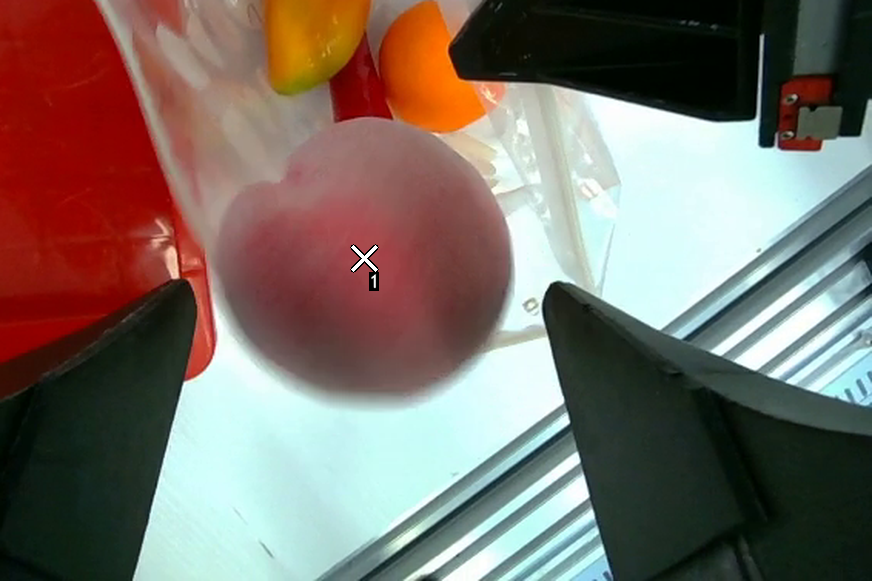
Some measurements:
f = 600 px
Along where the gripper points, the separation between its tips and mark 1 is 1.1 cm.
